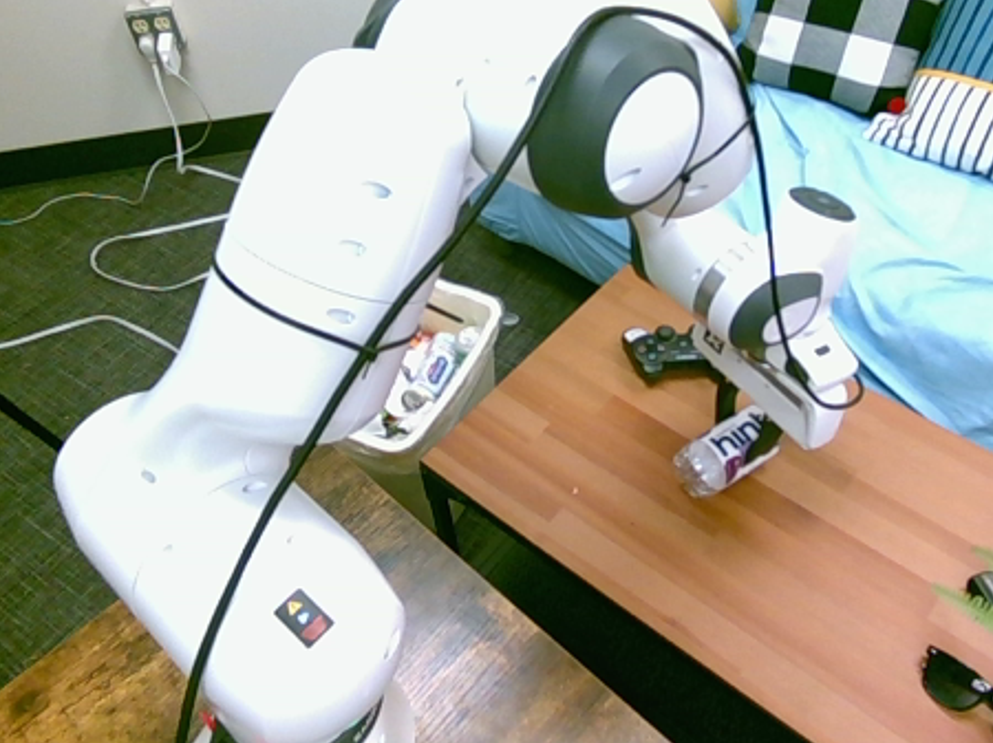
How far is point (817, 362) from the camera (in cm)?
85.7
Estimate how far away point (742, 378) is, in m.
0.96
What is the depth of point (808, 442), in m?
0.89
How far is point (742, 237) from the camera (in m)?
0.80
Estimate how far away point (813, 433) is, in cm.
88.0
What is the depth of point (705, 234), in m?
0.80
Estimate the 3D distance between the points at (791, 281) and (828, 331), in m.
0.15
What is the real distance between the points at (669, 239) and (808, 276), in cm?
13.2
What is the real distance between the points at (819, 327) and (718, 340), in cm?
13.7
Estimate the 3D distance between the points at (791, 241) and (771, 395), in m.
0.21
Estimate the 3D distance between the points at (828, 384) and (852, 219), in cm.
16.9
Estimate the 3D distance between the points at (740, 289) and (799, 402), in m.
0.19
